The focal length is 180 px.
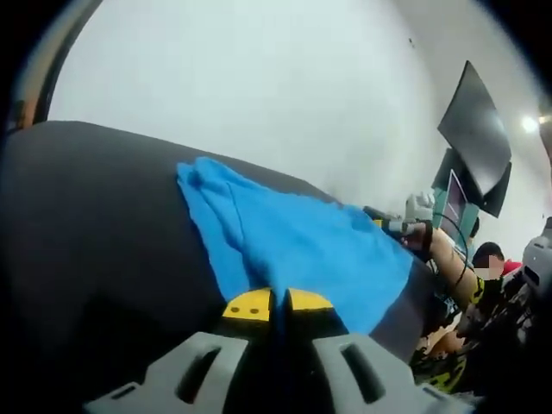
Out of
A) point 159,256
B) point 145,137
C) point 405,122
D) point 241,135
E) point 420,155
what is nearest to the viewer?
point 159,256

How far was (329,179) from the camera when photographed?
97.2 centimetres

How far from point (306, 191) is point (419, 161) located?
5.746 feet

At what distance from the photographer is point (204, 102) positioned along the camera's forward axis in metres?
0.492

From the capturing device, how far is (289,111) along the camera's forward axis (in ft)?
2.170

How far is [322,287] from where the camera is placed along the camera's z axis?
0.443ft

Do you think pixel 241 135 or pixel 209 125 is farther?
pixel 241 135

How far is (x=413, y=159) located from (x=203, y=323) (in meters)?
1.988

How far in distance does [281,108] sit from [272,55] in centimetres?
22.3

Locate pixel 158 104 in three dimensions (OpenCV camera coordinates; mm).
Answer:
(-383, -324, 412)

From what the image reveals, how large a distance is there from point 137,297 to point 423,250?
51.6cm

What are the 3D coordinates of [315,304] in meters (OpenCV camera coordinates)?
(0.019, 0.053, 0.089)

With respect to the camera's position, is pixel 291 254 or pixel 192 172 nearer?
pixel 291 254

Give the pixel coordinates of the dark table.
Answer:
[95, 224]

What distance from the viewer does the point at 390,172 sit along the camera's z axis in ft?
4.182

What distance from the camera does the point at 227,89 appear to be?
504mm

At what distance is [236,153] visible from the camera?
2.139ft

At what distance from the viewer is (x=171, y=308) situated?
0.076 metres
